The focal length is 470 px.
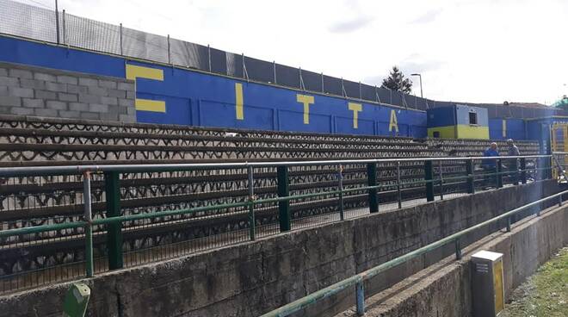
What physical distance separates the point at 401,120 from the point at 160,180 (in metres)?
31.0

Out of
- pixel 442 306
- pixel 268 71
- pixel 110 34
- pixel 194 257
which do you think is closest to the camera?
pixel 194 257

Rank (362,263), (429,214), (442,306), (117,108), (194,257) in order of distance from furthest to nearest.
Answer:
(117,108), (429,214), (362,263), (442,306), (194,257)

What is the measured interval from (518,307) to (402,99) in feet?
98.2

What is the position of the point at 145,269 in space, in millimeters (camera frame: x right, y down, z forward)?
(-1183, 947, 4004)

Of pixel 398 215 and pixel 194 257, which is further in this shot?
pixel 398 215

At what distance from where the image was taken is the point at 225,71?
22.1 meters

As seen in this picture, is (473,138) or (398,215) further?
(473,138)

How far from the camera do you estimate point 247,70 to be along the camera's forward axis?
76.8 feet

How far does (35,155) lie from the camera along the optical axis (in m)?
7.10

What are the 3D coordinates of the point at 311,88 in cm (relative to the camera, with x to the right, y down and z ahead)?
(164, -412, 2748)

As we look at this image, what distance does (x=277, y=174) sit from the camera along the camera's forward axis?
6.11 metres

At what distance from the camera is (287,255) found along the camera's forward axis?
5676mm

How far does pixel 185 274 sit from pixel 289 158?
28.1 ft

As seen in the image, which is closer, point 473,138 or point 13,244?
point 13,244

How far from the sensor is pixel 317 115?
88.7 feet

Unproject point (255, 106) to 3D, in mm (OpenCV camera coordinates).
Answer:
(-1415, -2555, 22938)

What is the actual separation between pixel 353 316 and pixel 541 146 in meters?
22.9

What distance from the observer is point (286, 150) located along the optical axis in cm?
1331

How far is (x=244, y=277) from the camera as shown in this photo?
16.5 feet

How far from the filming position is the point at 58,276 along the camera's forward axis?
3.88 meters

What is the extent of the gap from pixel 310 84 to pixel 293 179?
740 inches

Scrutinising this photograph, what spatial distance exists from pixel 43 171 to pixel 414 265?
261 inches
